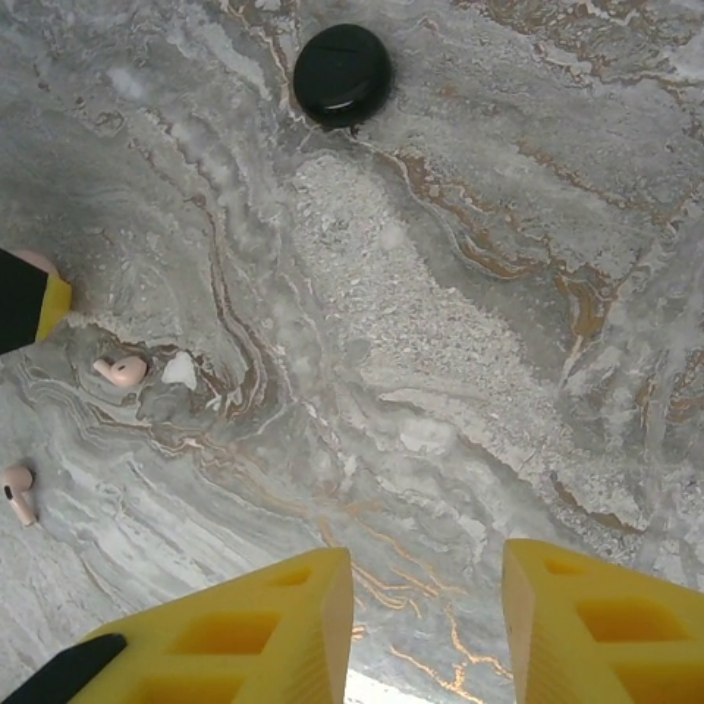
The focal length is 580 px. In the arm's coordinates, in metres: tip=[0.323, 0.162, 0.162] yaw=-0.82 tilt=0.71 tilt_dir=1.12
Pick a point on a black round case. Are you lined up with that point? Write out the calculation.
Black round case: at (342, 74)
Going straight down, the gripper lands at: (531, 512)
Offset right in the image: about -0.073 m
Offset up in the image: about 0.199 m
Image right, in the arm's axes = (cos(yaw), sin(yaw)) = (cos(-0.82), sin(-0.82)) = (0.682, -0.731)
Image up, in the arm's axes = (-sin(yaw), cos(yaw)) = (0.731, 0.682)
Move = offset right * image right + offset up * image up = -0.073 * (0.682, -0.731) + 0.199 * (0.731, 0.682) = (0.096, 0.189) m
Goal = tip + move = (0.323, 0.162) + (0.096, 0.189) = (0.419, 0.351) m
Length of the move = sqrt(0.096^2 + 0.189^2) = 0.212 m
Lined up (within 0.02 m)? 0.212 >= 0.02, so no
